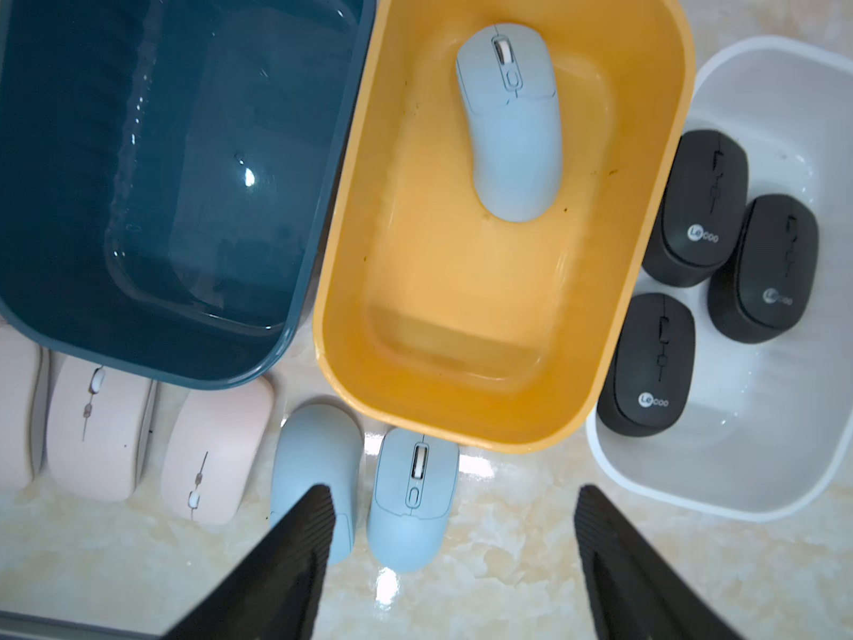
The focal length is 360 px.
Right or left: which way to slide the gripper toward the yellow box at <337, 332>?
Left

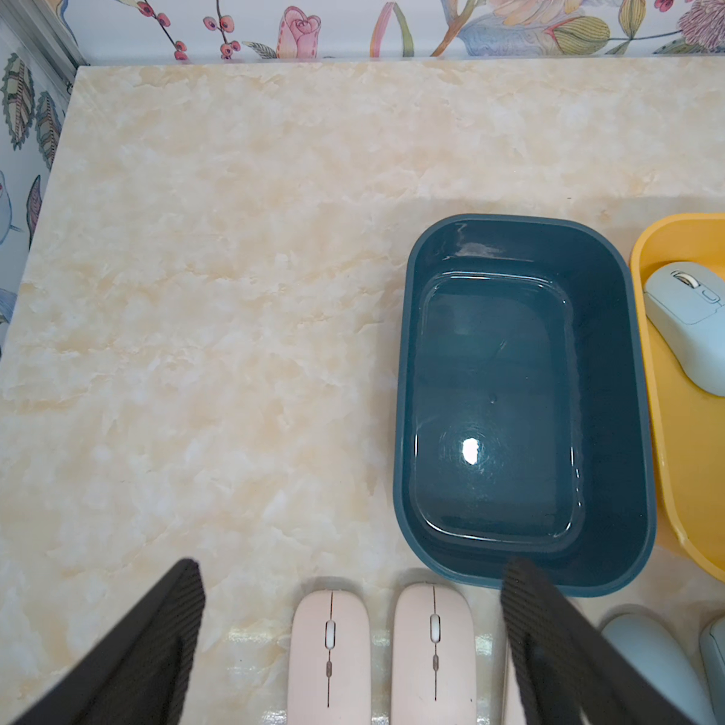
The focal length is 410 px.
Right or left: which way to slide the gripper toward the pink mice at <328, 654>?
Left

